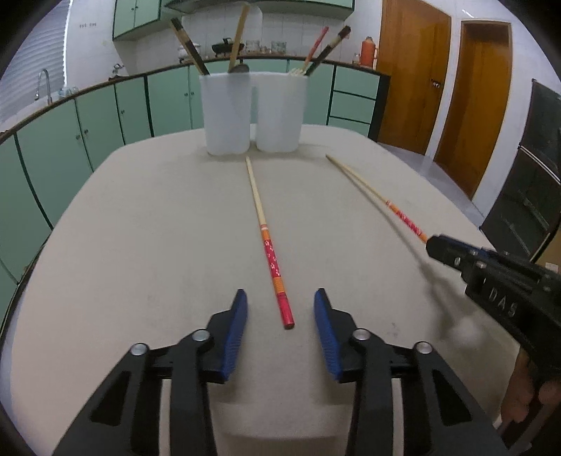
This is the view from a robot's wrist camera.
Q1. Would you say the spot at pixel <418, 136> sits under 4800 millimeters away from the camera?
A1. yes

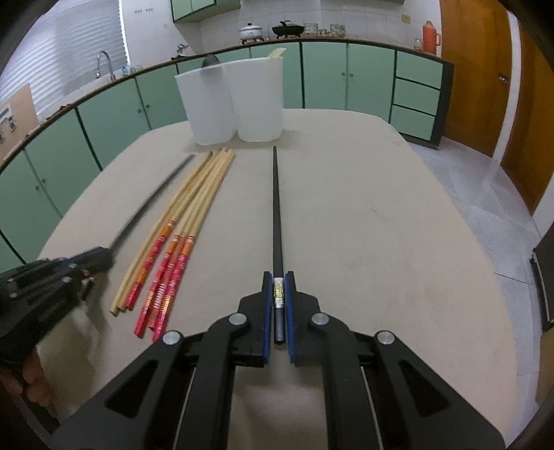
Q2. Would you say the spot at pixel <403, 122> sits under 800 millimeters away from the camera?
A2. no

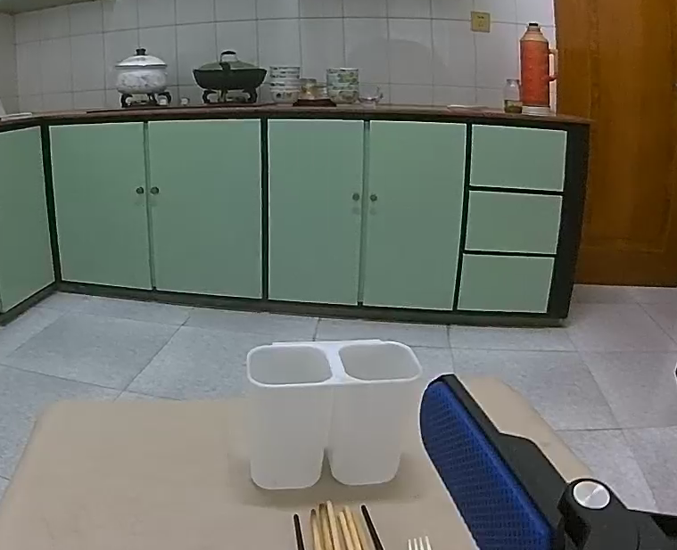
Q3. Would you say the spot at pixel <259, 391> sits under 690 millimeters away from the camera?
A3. yes

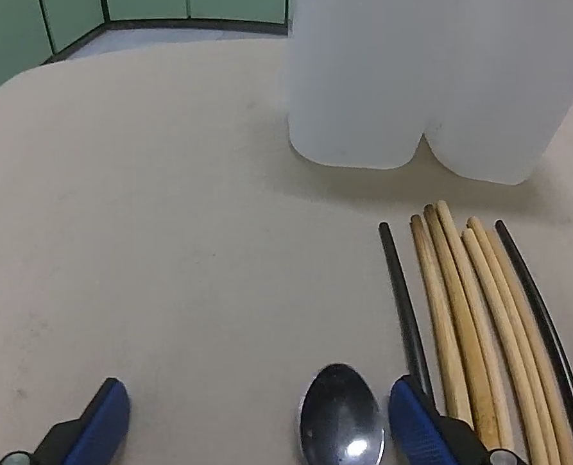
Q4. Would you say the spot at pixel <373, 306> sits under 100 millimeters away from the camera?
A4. no

